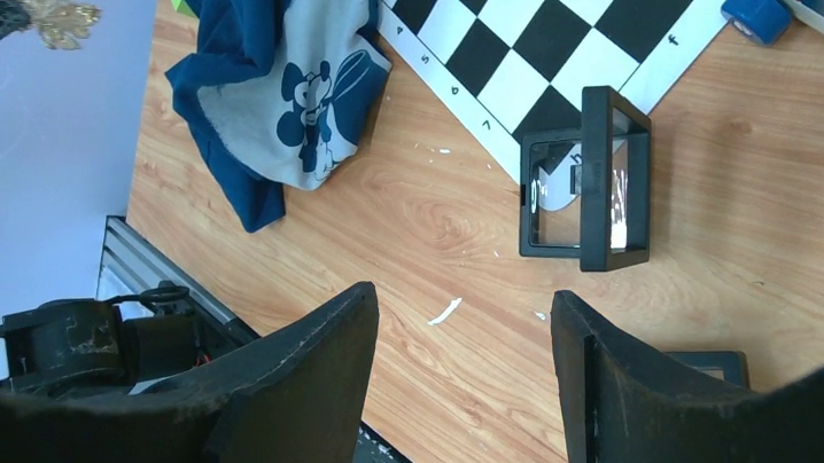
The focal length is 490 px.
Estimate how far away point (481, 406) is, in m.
0.307
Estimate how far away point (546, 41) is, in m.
0.281
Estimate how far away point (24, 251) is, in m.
0.630
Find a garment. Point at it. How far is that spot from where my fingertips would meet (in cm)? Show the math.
Where the fingertips would meet: pixel (461, 295), depth: about 14.9 cm
Garment: pixel (278, 83), depth: about 36.4 cm
Ahead = object depth - fingertip depth = 36.4 - 14.9 = 21.5 cm
Right of the fingertips: about -14.5 cm
Down from the fingertips: about -13.1 cm
Total distance = sqrt(ahead^2 + right^2 + down^2) = sqrt(21.5^2 + (-14.5)^2 + (-13.1)^2) = 29.1 cm
